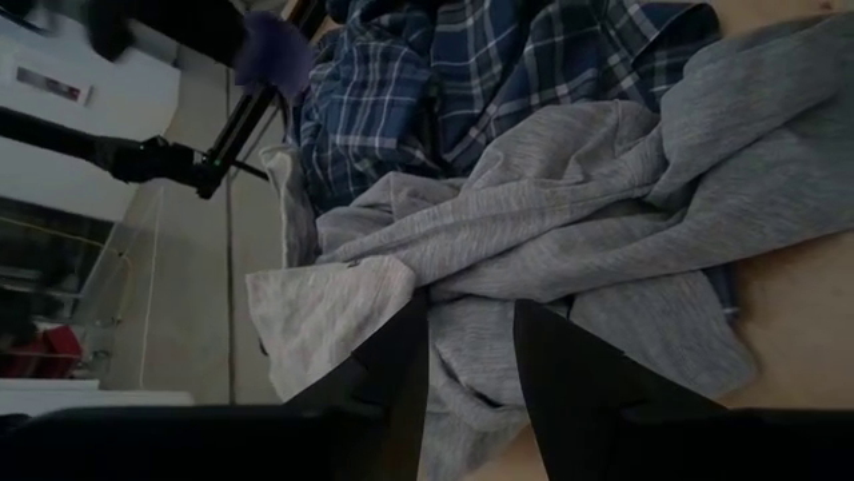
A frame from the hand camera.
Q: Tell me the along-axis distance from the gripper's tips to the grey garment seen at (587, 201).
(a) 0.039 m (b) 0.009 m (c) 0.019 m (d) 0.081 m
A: (d)
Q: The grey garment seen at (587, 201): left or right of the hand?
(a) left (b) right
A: (b)
